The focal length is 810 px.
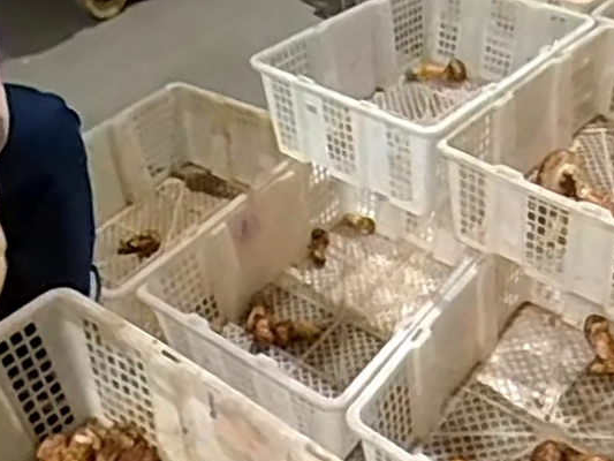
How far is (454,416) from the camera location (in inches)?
44.55

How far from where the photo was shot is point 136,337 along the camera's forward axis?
28.81 inches

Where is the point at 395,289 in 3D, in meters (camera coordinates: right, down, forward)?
(0.145, 0.095, 1.315)

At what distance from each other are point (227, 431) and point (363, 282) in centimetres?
65.5

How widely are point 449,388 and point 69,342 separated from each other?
57.1cm

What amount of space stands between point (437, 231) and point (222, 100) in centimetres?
44.5

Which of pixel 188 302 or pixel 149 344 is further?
pixel 188 302

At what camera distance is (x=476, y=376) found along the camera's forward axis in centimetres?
118.4

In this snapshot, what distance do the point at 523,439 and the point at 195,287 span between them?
20.12 inches

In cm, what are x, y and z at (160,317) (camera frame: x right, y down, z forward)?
(-19.9, 11.8, 115.0)

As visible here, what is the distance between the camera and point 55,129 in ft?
2.715

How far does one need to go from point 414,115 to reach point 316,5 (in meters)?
0.736

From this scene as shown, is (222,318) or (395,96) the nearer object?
(222,318)

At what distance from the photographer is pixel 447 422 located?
1119 mm

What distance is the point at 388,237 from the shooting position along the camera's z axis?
4.624 ft

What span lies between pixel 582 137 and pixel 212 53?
0.960 m

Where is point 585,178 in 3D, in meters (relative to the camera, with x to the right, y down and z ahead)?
(0.415, -0.077, 1.177)

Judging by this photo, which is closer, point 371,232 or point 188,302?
point 188,302

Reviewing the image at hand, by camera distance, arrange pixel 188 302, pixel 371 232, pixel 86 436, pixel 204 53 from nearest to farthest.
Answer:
pixel 86 436, pixel 188 302, pixel 371 232, pixel 204 53

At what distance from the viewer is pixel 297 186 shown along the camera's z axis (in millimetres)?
1301

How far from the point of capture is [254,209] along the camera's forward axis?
1.245m

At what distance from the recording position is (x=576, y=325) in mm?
1226

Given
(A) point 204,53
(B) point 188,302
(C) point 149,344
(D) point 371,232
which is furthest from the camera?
(A) point 204,53
